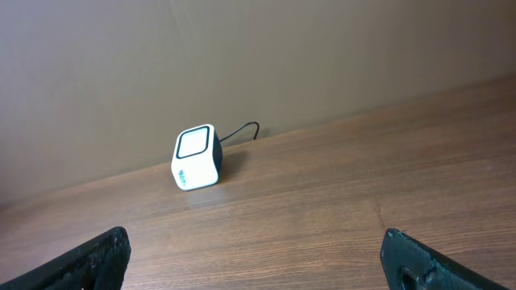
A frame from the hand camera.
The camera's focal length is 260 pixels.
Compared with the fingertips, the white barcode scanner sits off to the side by 11.6 centimeters to the left.
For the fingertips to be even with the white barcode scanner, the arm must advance 36.7 centimeters.
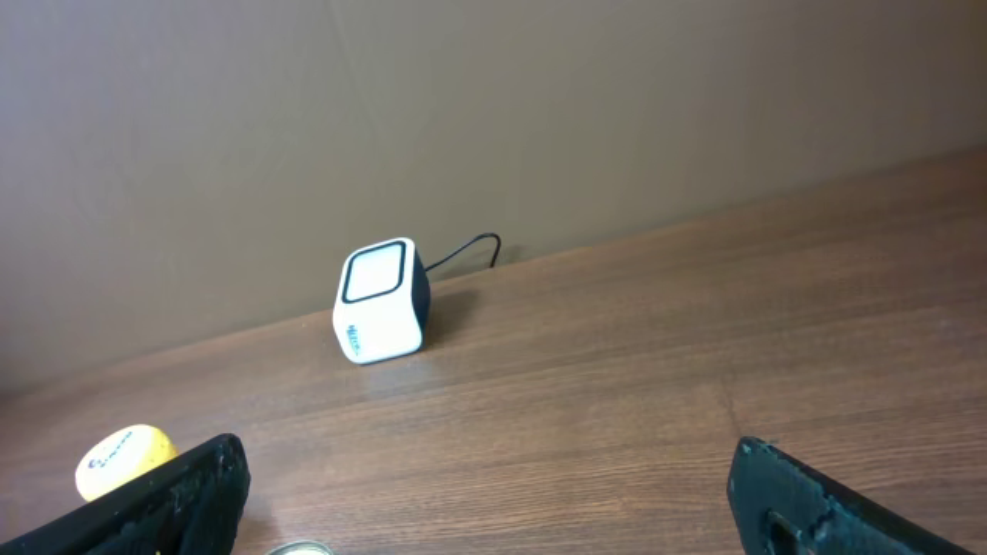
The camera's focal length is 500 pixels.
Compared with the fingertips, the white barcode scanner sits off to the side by 10.8 centimeters to the left.
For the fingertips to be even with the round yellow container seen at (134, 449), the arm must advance 18.4 centimeters.
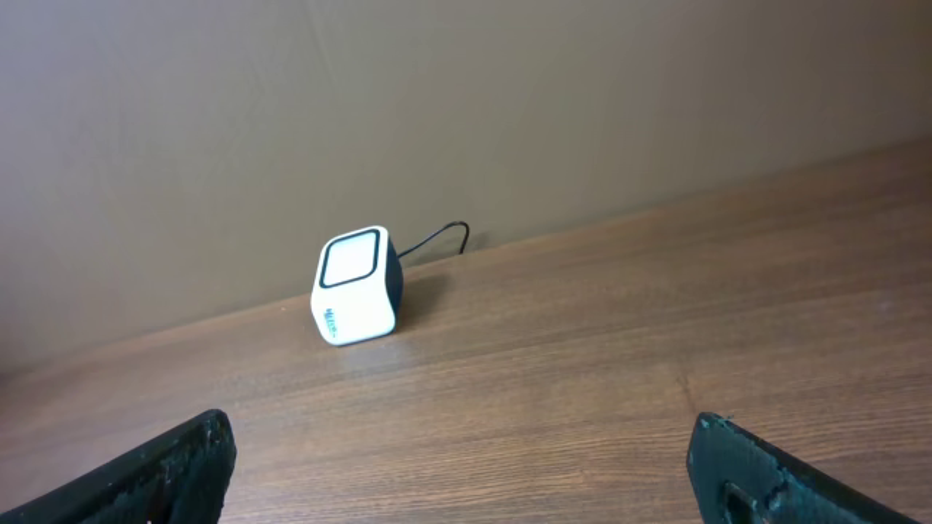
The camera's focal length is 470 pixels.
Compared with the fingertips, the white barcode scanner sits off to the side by 11.1 centimeters to the left.
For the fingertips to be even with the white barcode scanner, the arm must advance 37.9 centimeters.
